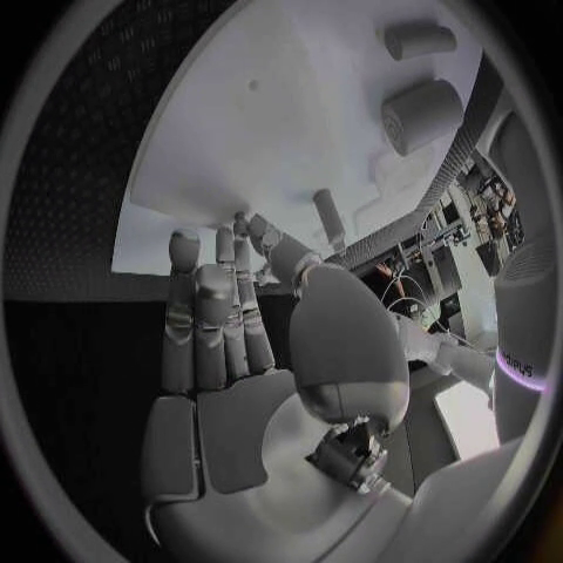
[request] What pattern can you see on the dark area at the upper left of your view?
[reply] It has a repeating pattern of small, lighter marks.
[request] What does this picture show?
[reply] It shows a grey robotic hand reaching toward a pale tabletop with several grey cylindrical objects on it.
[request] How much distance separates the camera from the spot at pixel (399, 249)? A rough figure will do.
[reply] 103 cm or so.
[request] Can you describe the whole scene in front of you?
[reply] A grey, jointed robotic hand fills the lower part of a round fisheye view, with its fingers pointing toward a pale work surface. A few grey cylinders of different sizes are on that surface. Dark textured areas lie to the left, and a cluttered area with cables and equipment is visible on the right.
